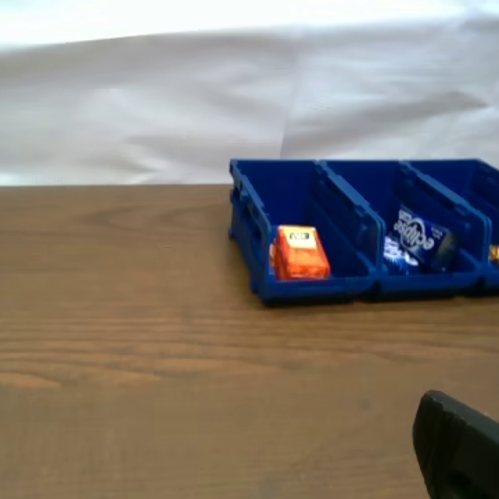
How much space is there between your fingertips and the orange box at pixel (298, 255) in cm?
=> The gap is 31.0cm.
